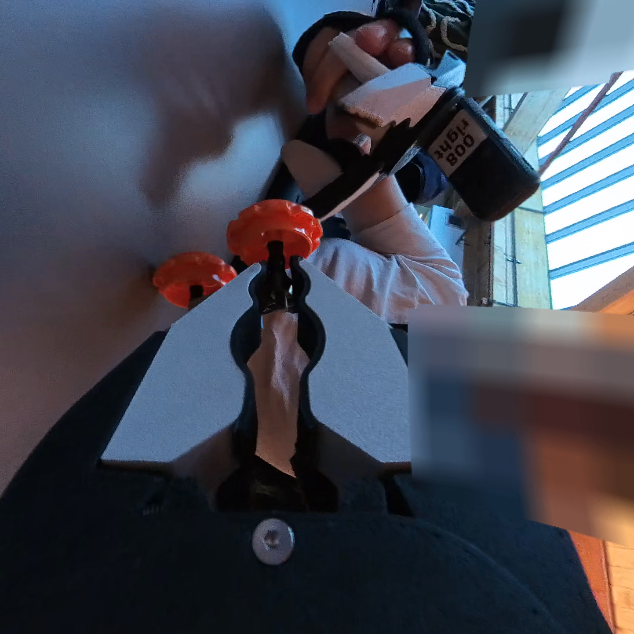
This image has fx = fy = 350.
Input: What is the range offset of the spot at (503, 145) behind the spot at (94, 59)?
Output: 16.0 centimeters, approximately.
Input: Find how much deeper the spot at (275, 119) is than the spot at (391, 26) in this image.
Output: The spot at (275, 119) is 5.5 centimeters farther back.
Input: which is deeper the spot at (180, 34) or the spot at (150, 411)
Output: It's the spot at (180, 34).
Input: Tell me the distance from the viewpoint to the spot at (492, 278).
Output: 490.8 centimeters or so.
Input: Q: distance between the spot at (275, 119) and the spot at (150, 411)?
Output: Looks like 27.3 centimeters.
